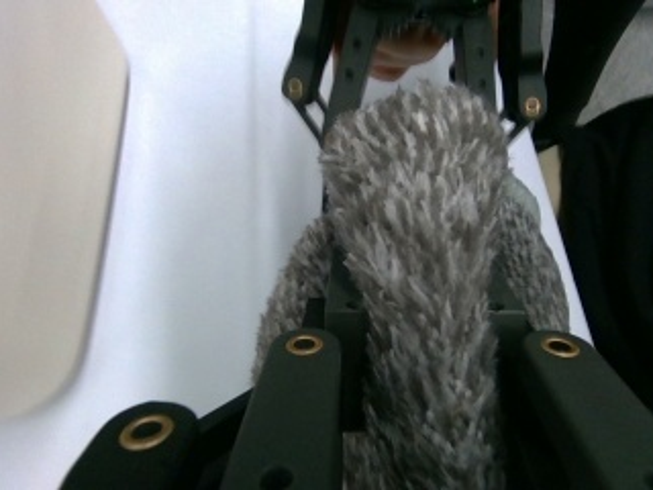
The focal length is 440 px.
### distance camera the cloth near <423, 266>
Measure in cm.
Close to 7.6 cm.

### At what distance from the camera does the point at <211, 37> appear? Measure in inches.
The depth is 12.9 in.

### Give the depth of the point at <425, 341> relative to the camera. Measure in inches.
The point at <425, 341> sits about 2.9 in away.

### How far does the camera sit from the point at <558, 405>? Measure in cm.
Roughly 5.7 cm from the viewpoint.

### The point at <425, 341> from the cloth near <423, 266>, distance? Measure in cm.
The distance is about 1.3 cm.

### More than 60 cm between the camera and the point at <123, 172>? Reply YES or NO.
NO

